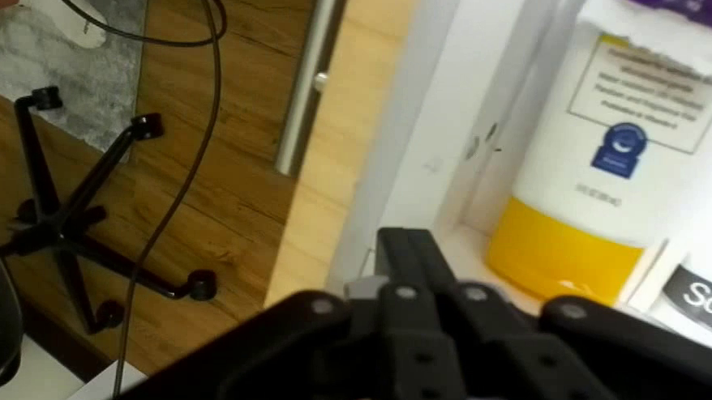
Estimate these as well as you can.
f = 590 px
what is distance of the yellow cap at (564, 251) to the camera Roughly 19.7 centimeters.
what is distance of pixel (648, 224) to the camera Roughly 19.1 centimeters.
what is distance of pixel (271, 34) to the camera Roughly 110.0 centimeters.
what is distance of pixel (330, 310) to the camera Roughly 11.7 centimeters.
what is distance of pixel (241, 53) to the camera Roughly 114.2 centimeters.
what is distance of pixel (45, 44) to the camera Roughly 136.9 centimeters.
